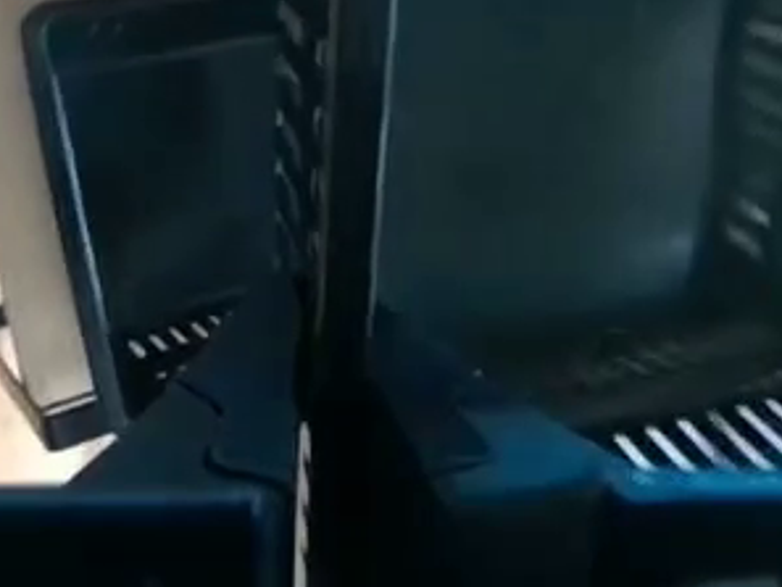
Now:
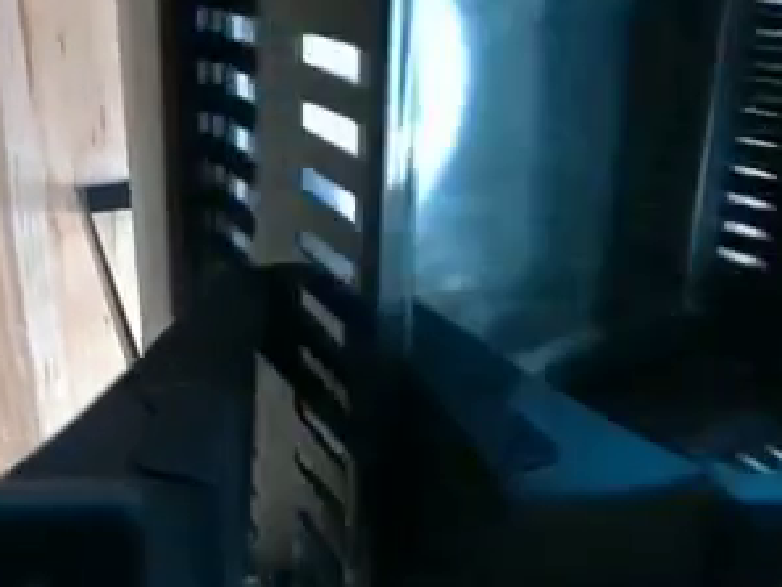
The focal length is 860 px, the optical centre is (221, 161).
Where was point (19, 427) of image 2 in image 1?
out of view
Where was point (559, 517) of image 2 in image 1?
on the gripper
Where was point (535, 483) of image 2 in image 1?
on the gripper
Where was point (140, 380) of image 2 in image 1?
on the gripper
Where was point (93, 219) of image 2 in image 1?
out of view
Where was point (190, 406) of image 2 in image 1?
on the gripper
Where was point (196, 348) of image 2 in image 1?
on the gripper
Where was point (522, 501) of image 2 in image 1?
on the gripper
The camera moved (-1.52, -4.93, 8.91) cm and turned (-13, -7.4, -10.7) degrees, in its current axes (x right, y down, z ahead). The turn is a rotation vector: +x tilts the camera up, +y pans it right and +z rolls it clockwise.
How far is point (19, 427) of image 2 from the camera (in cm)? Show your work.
Same point in image 1: out of view, so can't triangulate
Depth by eye ≈ 35.3 cm
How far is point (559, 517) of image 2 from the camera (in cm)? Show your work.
Same point in image 1: it moves with the camera, so can't triangulate
Depth by eye ≈ 5.4 cm
